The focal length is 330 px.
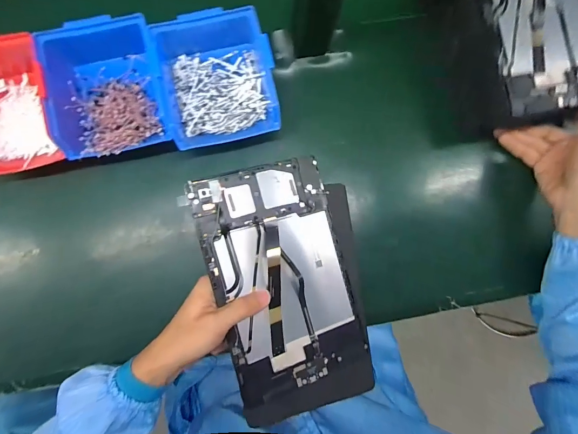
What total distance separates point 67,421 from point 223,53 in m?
0.44

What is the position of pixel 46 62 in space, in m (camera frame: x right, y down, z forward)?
(-0.261, -0.167, 0.355)

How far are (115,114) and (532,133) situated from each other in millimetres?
523

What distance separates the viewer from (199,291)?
0.34 metres

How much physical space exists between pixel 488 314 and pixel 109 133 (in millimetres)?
1213

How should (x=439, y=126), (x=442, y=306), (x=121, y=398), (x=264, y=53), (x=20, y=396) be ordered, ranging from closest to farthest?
(x=121, y=398) → (x=264, y=53) → (x=442, y=306) → (x=439, y=126) → (x=20, y=396)

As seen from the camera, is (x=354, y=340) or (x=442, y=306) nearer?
(x=354, y=340)

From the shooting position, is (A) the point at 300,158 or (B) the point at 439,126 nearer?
(A) the point at 300,158

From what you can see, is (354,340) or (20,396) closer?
(354,340)

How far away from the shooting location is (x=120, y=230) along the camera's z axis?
0.42m

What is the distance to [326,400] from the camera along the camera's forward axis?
36.3 centimetres

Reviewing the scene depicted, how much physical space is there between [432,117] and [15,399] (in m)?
0.81

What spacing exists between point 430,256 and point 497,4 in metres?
0.30

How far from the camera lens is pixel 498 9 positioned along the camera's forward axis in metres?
0.37

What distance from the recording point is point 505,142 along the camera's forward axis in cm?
43.3

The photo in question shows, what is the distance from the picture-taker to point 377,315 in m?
0.42

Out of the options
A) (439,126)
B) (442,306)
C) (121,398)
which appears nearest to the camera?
(121,398)

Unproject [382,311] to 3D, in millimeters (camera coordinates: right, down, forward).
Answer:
(121, 122, 426)

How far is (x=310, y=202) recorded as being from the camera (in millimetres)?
378

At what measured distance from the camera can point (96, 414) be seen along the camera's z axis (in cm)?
30.7

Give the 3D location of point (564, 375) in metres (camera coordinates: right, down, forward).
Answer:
(0.315, 0.181, 0.380)

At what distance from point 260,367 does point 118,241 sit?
24.1 cm

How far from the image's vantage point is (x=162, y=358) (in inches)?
12.64
